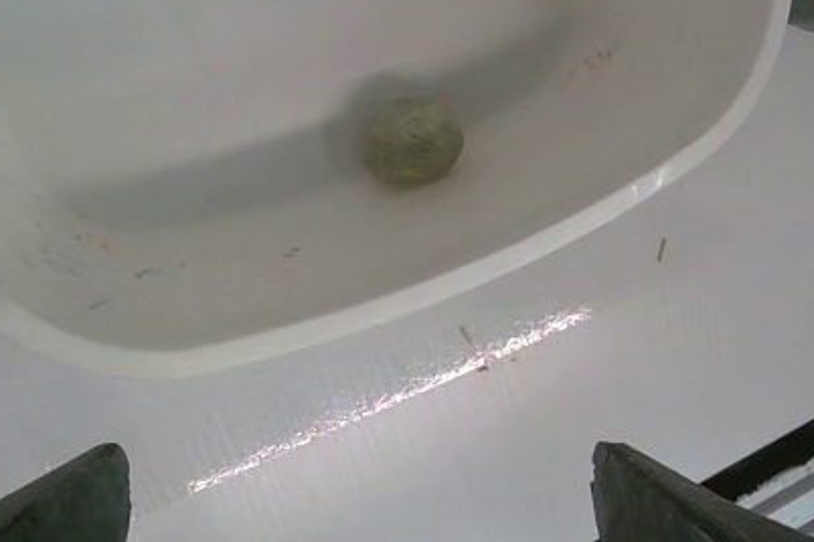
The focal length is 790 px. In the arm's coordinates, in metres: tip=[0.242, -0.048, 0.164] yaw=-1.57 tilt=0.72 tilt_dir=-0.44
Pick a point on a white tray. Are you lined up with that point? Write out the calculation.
White tray: pixel (102, 81)
Spot straight below the gripper: (264, 373)
Error right in the image ≈ -0.034 m
Error up in the image ≈ 0.084 m
Image right, in the arm's axes = (cos(yaw), sin(yaw)) = (cos(-1.57), sin(-1.57)) = (0.001, -1.000)
Image up, in the arm's axes = (-sin(yaw), cos(yaw)) = (1.000, 0.001)
Move = error right × image right + error up × image up = -0.034 × (0.001, -1.000) + 0.084 × (1.000, 0.001) = (0.084, 0.034) m
Goal = tip + move = (0.242, -0.048) + (0.084, 0.034) = (0.326, -0.014) m
Distance to move = √(0.084² + 0.034²) = 0.091 m
Lined up (within 0.02 m)? 0.091 ≥ 0.02, so no
